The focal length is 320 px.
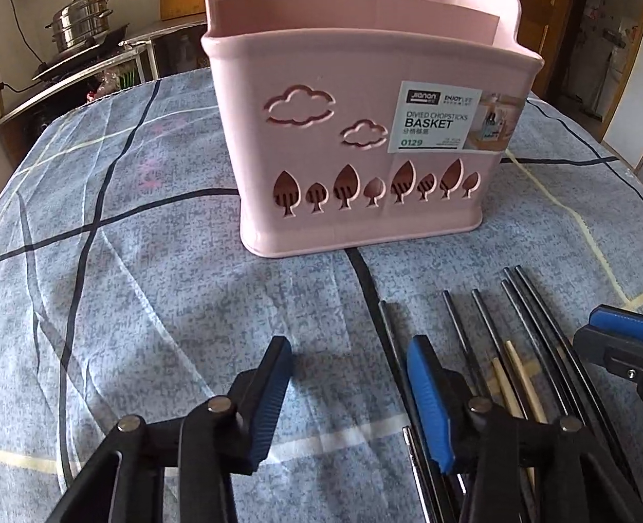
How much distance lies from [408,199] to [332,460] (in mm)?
124

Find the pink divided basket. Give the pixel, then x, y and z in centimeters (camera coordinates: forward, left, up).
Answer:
(363,135), at (11.9, -1.6, 5.0)

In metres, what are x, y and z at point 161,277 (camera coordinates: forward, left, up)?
(0.149, 0.083, -0.008)

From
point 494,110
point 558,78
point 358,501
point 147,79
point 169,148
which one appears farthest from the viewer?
point 558,78

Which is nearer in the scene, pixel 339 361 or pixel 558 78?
pixel 339 361

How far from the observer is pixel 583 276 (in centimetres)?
14.5

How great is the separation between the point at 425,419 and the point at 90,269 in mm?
187

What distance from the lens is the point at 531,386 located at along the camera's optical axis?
10.9 centimetres

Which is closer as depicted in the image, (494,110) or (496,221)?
(494,110)

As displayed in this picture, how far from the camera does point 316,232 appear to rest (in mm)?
158

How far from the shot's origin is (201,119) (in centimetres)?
25.4

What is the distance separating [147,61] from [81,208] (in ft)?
3.038

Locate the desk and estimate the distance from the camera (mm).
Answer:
[147, 269], 153 mm

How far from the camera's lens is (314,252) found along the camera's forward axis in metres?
0.160

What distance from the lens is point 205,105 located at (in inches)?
10.89

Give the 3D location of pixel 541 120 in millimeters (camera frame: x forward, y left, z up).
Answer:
(284, -260, 171)

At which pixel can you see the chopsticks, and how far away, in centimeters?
(525,376), 11.2 centimeters

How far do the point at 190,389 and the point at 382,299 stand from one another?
0.093m

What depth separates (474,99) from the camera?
0.355 feet

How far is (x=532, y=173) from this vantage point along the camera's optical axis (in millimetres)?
210
